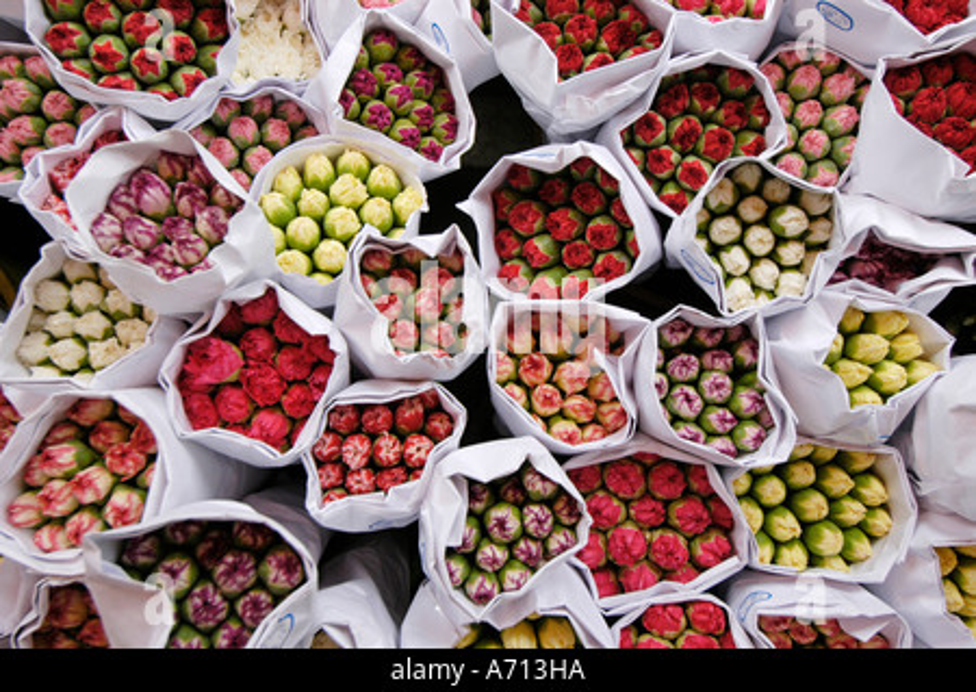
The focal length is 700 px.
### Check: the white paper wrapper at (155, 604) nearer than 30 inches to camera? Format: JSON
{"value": true}

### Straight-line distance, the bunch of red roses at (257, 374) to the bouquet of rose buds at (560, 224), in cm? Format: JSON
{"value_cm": 28.6}

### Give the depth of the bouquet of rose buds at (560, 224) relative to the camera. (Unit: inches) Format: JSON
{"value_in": 24.5}

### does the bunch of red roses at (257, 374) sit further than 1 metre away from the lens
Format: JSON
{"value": false}

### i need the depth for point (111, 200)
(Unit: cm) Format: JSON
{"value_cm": 54.4}

